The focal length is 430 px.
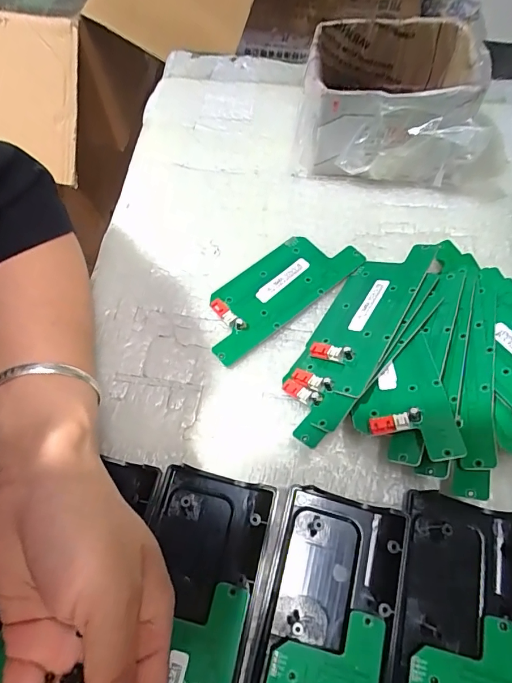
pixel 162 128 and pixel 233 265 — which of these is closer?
pixel 233 265

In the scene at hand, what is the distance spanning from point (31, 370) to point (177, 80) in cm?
34.6

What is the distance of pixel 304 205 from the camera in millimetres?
358

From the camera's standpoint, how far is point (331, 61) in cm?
36.4

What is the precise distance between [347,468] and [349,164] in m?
0.245

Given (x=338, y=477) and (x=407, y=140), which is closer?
(x=338, y=477)

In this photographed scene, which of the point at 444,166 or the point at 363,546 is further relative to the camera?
the point at 444,166

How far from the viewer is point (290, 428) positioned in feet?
0.930

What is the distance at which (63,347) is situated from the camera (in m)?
0.235

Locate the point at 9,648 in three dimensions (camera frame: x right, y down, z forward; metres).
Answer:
(-0.101, 0.126, 0.178)

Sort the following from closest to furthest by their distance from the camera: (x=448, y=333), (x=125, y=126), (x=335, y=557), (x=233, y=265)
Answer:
(x=335, y=557) → (x=448, y=333) → (x=233, y=265) → (x=125, y=126)

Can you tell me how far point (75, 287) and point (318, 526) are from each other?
0.674 feet

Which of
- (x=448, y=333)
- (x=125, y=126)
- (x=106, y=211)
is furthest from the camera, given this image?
(x=106, y=211)

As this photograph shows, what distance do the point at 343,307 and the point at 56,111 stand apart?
62.5 centimetres

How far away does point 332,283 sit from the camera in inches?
12.82

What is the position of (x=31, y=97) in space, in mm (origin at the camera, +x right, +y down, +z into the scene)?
(-357, -388, 688)

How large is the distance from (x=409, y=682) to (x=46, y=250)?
31.1 centimetres

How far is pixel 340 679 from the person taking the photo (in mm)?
217

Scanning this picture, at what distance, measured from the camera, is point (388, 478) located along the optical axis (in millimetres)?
270

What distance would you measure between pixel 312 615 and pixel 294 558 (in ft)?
0.096

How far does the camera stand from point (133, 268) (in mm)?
333

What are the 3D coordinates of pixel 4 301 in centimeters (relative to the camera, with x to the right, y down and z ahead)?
(-14.1, -2.3, 24.2)

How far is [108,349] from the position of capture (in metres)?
0.302
